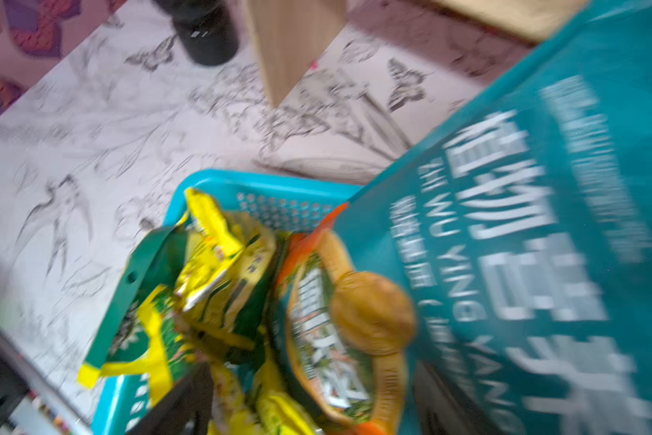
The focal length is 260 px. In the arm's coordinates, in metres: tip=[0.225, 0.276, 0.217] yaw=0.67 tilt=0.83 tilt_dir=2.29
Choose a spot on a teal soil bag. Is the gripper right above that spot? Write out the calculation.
Teal soil bag: pixel (528, 222)
Going straight down, the gripper lands at: (323, 358)
Error right in the image: about 0.083 m
Error up in the image: about 0.054 m
Image right, in the arm's axes = (cos(yaw), sin(yaw)) = (cos(0.67), sin(0.67)) = (0.784, 0.621)
Image up, in the arm's axes = (-sin(yaw), cos(yaw)) = (-0.621, 0.784)
Move = error right * image right + error up * image up = 0.083 * (0.784, 0.621) + 0.054 * (-0.621, 0.784) = (0.032, 0.094) m
Target = tip + move = (0.225, 0.276) + (0.032, 0.094) = (0.257, 0.370) m
Distance to move = sqrt(0.032^2 + 0.094^2) = 0.099 m
Lined up (within 0.02 m)? 0.099 >= 0.02, so no
